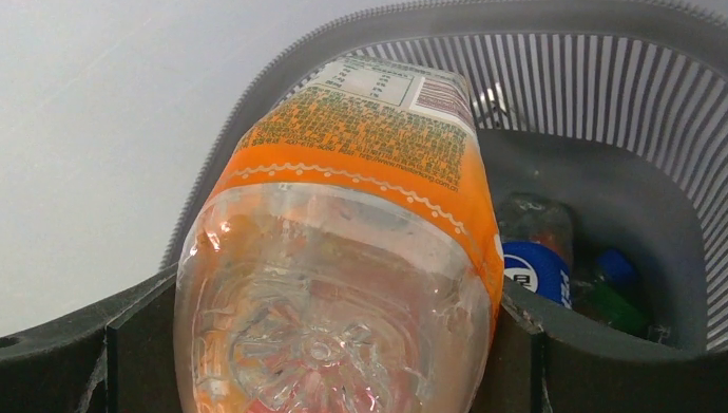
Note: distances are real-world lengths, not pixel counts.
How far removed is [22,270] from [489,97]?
47.5 cm

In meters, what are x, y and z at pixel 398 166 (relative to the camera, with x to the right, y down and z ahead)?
(0.008, -0.010, 0.109)

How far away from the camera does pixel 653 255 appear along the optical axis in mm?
305

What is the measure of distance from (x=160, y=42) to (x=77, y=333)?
33.0 centimetres

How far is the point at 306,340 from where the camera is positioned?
0.327 feet

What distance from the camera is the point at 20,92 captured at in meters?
0.333

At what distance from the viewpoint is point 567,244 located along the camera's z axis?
12.57 inches

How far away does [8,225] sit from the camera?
40.9 centimetres

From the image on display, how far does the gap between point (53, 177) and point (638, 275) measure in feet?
1.597

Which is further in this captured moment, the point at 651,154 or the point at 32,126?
the point at 32,126

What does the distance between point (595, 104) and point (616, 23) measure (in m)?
0.052

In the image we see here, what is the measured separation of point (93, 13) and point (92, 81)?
56 millimetres

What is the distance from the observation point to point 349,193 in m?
0.100

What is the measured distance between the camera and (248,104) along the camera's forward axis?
0.256 metres

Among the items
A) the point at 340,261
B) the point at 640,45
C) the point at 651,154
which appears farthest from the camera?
the point at 651,154

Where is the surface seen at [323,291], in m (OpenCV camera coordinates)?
(-0.009, 0.018, 0.098)

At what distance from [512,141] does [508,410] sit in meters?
0.234

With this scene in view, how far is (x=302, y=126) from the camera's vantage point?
4.67 inches

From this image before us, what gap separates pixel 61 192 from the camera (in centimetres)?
40.9

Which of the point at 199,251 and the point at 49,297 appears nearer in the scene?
the point at 199,251

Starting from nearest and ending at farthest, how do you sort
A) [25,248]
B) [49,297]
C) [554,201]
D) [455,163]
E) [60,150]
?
[455,163] → [554,201] → [60,150] → [25,248] → [49,297]

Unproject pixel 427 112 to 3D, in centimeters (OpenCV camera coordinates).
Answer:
(1.9, -2.8, 13.7)
